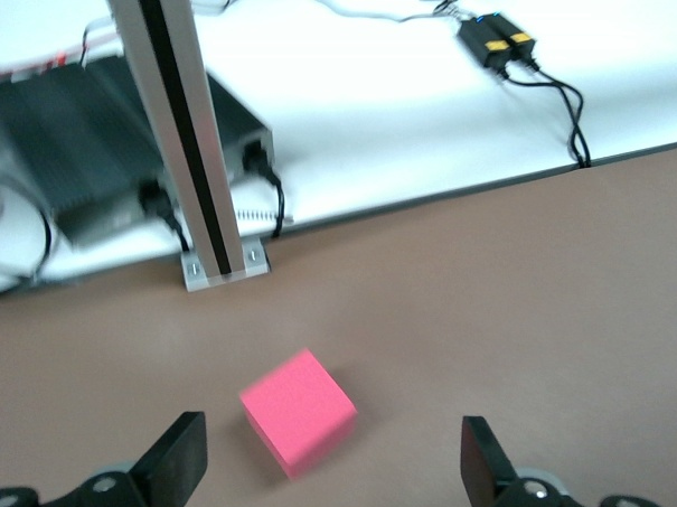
**how far in front of the tool tip is the pink block, along the approach
[metres] Just the number.**
0.137

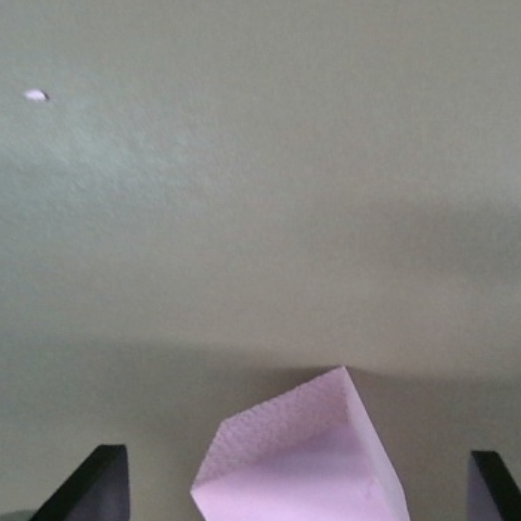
**how far in front of the tool tip is the loose pink cube @ (x=308, y=494), along the approach
[metres] Just the number.**
0.026

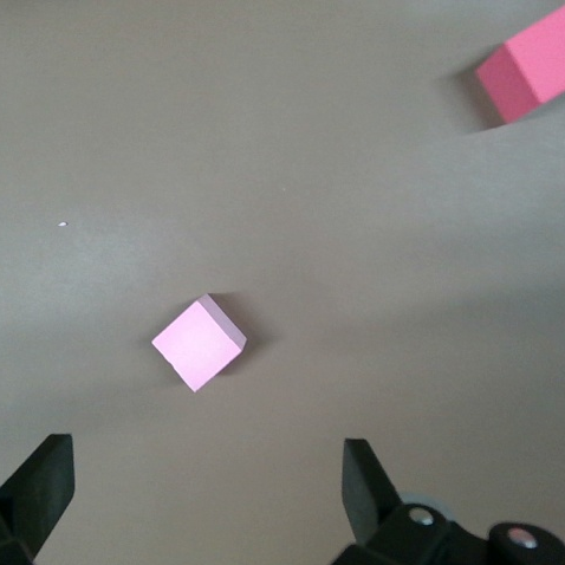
**how far in front of the tool tip is the coral-red cube, along the approach
[metres] Just the number.**
0.227

